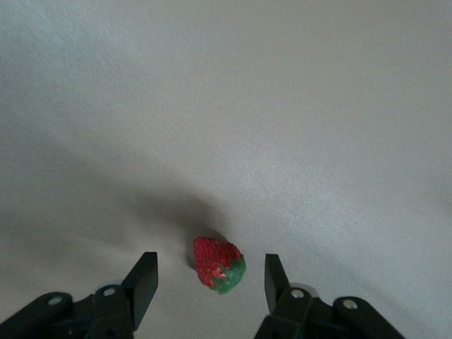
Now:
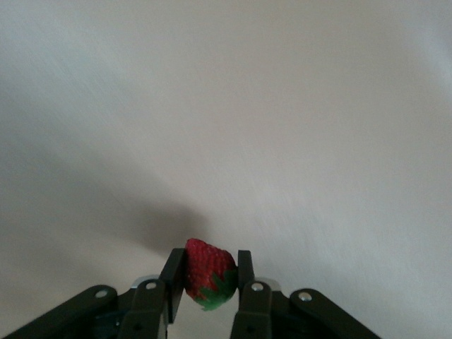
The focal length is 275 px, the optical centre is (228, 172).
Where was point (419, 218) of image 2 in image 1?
[425, 163]
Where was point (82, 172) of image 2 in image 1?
[67, 90]
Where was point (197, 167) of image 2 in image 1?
[193, 91]
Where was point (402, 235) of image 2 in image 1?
[406, 180]
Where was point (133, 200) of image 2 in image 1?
[122, 125]
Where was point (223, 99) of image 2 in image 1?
[224, 18]
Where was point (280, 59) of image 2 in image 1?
out of view
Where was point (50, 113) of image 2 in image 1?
[28, 18]
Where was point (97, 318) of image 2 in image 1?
on the gripper
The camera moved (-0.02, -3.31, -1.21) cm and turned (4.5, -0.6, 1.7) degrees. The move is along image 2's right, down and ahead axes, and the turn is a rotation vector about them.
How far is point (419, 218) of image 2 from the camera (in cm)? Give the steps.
Match in image 1: (425, 163)
Lens distortion: small
With the camera's turn undone = (425, 163) rotated by (-4.5, 0.6, -1.7) degrees = (429, 179)
Parallax in y = 179 - 218 = -39 px
Pixels from centre = 179 - 172 = 7 px
Depth = (focal length · move down - pixels from centre · move ahead) / parallax = (275 · (-3.31) - 7 · (-1.21)) / (-39) = (-910.25 - (-8.47)) / (-39) = -901.78 / (-39) = 23.1 cm
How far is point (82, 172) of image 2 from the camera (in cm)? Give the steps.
Match in image 1: (67, 90)
Lens distortion: small
With the camera's turn undone = (67, 90) rotated by (-4.5, 0.6, -1.7) degrees = (72, 118)
Parallax in y = 118 - 172 = -54 px
Pixels from centre = 118 - 172 = -54 px
Depth = (focal length · move down - pixels from centre · move ahead) / parallax = (275 · (-3.31) - (-54) · (-1.21)) / (-54) = (-910.25 - 65.34) / (-54) = -975.59 / (-54) = 18.1 cm
